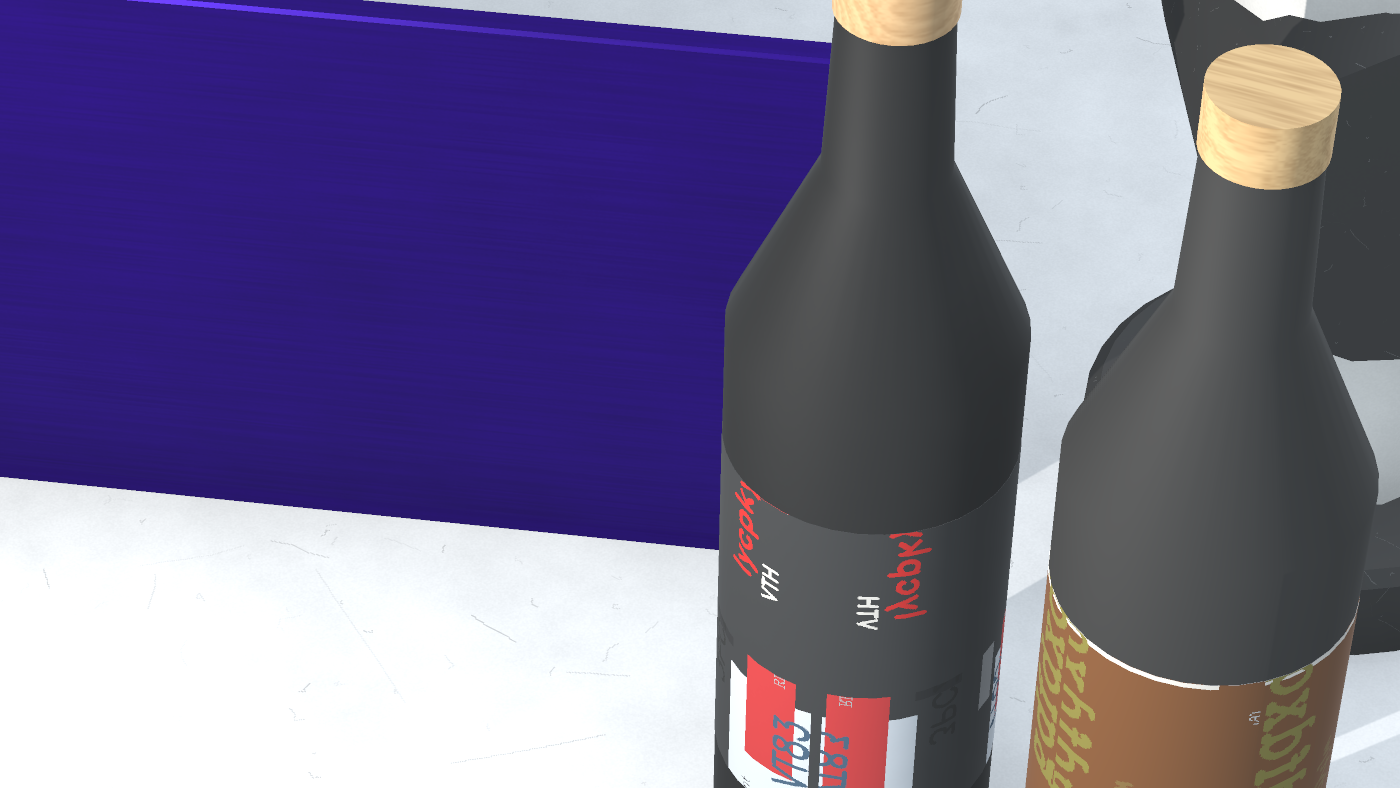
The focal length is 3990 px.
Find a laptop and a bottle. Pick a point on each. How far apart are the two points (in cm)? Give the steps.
Laptop: pixel (386, 254), depth ≈ 111.0 cm
Bottle: pixel (1215, 485), depth ≈ 91.8 cm
Offset across the image ≈ 21.4 cm
Depth offset = 111.0 − 91.8 = 19.2 cm
Straight-line distance = √(offset across the image² + depth offset²) = √(21.4² + 19.2²) = 28.8 cm
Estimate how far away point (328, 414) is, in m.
1.17
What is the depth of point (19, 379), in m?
1.17
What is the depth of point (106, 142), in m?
1.09
